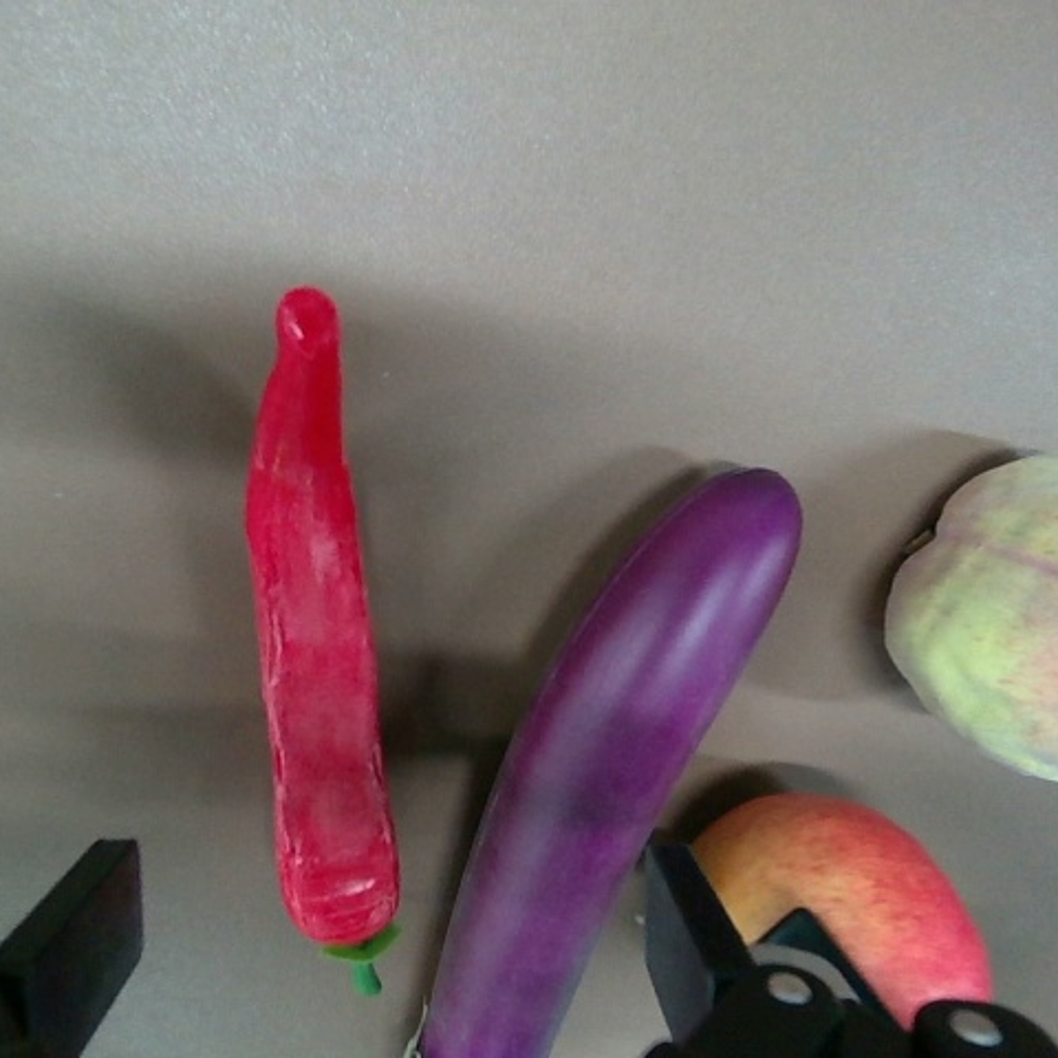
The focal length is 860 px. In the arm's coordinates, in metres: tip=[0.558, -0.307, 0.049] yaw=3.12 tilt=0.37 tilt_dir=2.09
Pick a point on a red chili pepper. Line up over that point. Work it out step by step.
Red chili pepper: at (322, 664)
Where the gripper would land: (372, 742)
Offset right in the picture ≈ -0.009 m
Offset up in the picture ≈ 0.023 m
Picture right, in the arm's axes = (cos(yaw), sin(yaw)) = (cos(3.12), sin(3.12)) = (-1.000, 0.022)
Picture up, in the arm's axes = (-sin(yaw), cos(yaw)) = (-0.022, -1.000)
Move = offset right × picture right + offset up × picture up = -0.009 × (-1.000, 0.022) + 0.023 × (-0.022, -1.000) = (0.008, -0.023) m
Target = tip + move = (0.558, -0.307) + (0.008, -0.023) = (0.566, -0.330) m
Length of the move = √(0.008² + (-0.023)²) = 0.024 m
Already lined up (within 0.02 m)? 0.024 ≥ 0.02, so no
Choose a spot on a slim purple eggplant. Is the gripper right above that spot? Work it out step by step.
Slim purple eggplant: at (620, 772)
Where the gripper would land: (372, 742)
Offset right in the picture ≈ 0.052 m
Offset up in the picture ≈ -0.002 m
Picture right, in the arm's axes = (cos(yaw), sin(yaw)) = (cos(3.12), sin(3.12)) = (-1.000, 0.022)
Picture up, in the arm's axes = (-sin(yaw), cos(yaw)) = (-0.022, -1.000)
Move = offset right × picture right + offset up × picture up = 0.052 × (-1.000, 0.022) + (-0.002) × (-0.022, -1.000) = (-0.052, 0.003) m
Target = tip + move = (0.558, -0.307) + (-0.052, 0.003) = (0.506, -0.304) m
Length of the move = √((-0.052)² + 0.003²) = 0.052 m
Lined up (within 0.02 m)? 0.052 ≥ 0.02, so no
